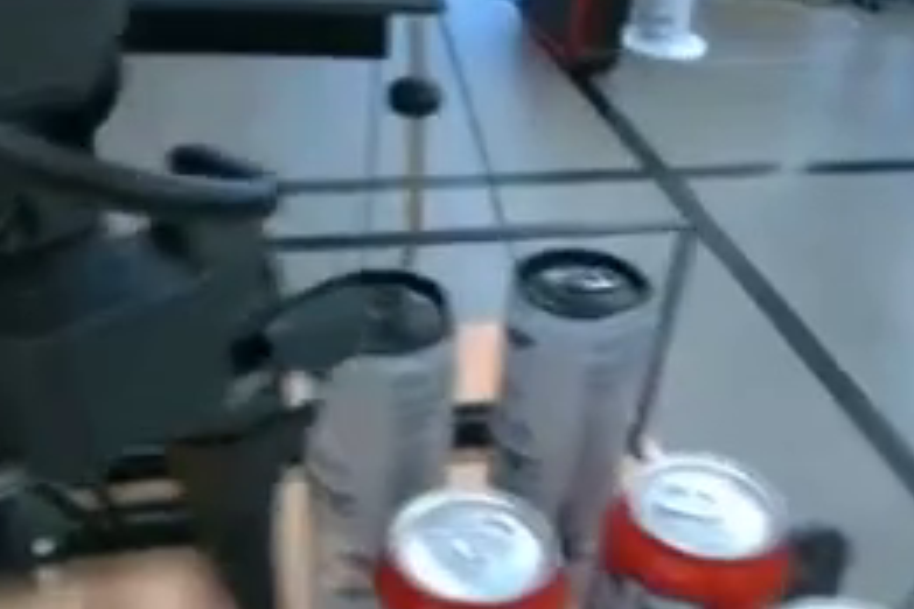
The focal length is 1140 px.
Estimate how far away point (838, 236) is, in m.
2.761
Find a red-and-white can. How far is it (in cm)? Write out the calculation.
Pixel: (471, 579)
Endpoints: (388, 558), (566, 576)
Apparent span = sqrt((566 - 388)^2 + (576 - 558)^2) = 179 px
Physical span ≈ 5.7 cm
Distance from the camera = focal length * physical span / apparent span = 1140 * 5.7 / 179 = 36.3 cm
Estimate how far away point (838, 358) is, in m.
2.357
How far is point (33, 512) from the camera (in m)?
0.571
